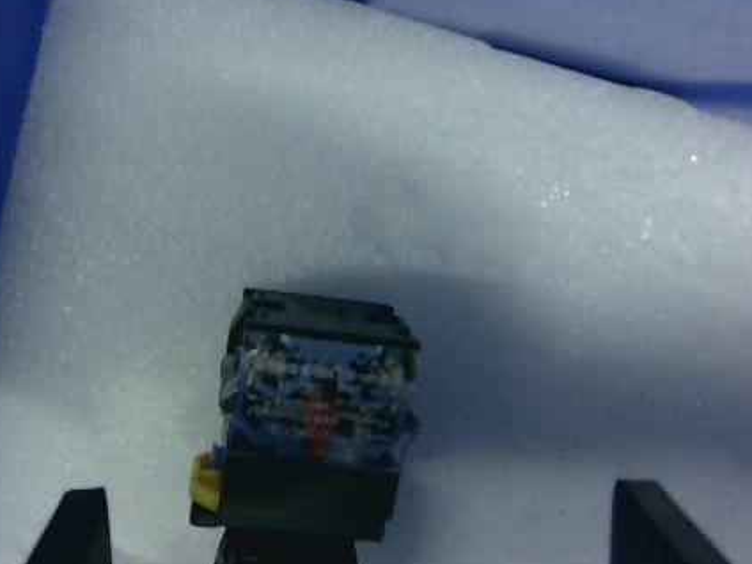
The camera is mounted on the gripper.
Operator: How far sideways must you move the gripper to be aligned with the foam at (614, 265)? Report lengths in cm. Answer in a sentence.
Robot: For the fingers to line up with the foam at (614, 265), the hand should shift 5.8 cm right.
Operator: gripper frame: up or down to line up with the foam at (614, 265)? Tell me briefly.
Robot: Go up.
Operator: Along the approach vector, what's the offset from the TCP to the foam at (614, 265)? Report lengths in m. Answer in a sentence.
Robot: Depth-wise, along the approach, the foam at (614, 265) lies in front of the fingers by 0.026 m.
